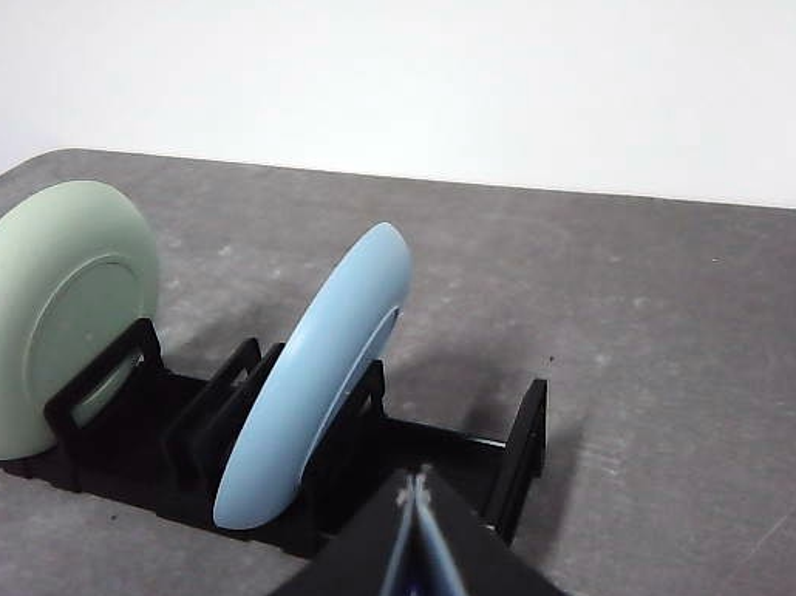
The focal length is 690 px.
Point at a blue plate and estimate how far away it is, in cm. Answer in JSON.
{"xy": [343, 331], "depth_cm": 32.9}
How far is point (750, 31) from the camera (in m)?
0.636
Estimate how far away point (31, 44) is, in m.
0.918
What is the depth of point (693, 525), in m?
0.428
